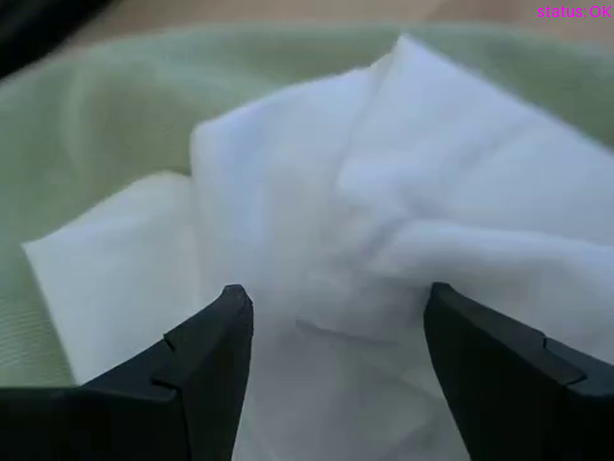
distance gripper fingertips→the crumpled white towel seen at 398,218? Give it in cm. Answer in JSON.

{"answer_cm": 3.0}

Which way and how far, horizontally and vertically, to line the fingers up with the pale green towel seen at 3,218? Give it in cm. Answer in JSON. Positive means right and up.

{"right_cm": -12.9, "up_cm": 0.5}

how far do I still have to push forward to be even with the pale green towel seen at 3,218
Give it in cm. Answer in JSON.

{"answer_cm": 6.0}

